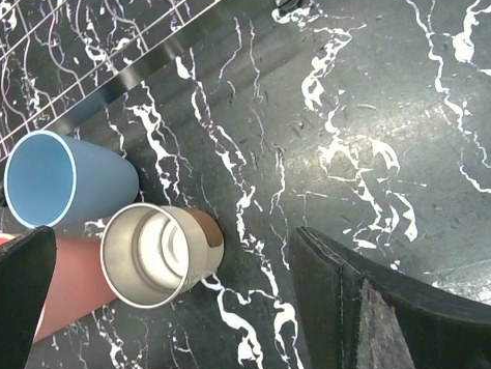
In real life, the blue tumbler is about 11.5 cm long.
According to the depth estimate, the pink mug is 31.5 cm from the camera.
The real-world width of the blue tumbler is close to 6.7 cm.
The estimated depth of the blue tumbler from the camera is 37.2 cm.
